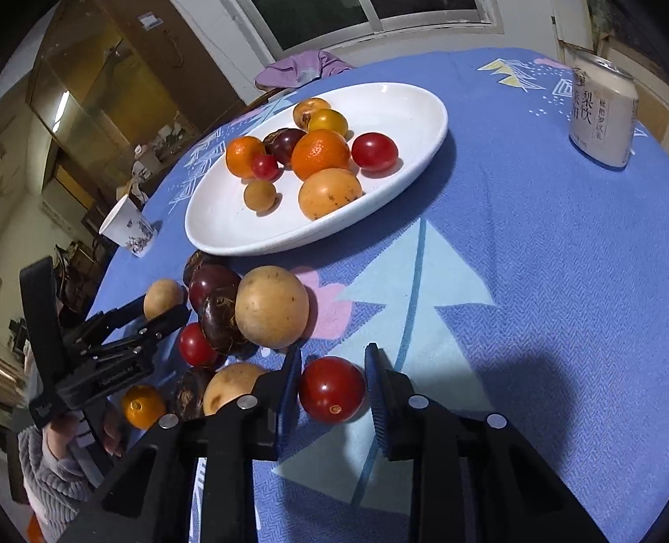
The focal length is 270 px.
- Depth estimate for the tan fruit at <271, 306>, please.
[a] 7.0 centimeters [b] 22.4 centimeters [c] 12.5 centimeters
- [c] 12.5 centimeters
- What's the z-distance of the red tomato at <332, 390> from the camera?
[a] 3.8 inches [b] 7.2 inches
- [a] 3.8 inches
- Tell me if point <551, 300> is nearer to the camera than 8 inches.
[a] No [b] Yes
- [b] Yes
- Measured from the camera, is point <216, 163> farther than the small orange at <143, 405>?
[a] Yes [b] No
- [a] Yes
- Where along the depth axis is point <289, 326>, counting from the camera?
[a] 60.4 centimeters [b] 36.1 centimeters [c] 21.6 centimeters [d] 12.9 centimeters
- [d] 12.9 centimeters
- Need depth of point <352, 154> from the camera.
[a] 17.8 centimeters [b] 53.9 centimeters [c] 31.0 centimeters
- [a] 17.8 centimeters
